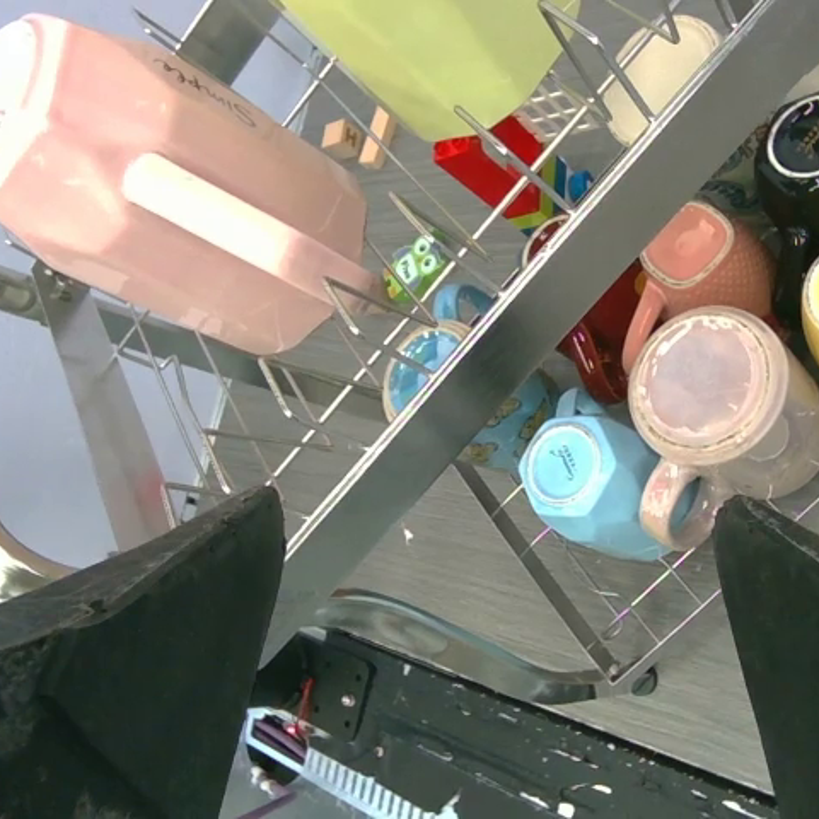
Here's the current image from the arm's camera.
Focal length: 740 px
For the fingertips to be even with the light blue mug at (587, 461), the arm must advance 16.1 cm.
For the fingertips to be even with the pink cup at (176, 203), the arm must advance 9.7 cm.
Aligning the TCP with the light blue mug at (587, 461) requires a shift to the right.
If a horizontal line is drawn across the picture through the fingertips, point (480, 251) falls above it.
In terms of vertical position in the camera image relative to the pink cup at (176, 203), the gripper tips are further down.
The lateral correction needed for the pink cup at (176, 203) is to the left.
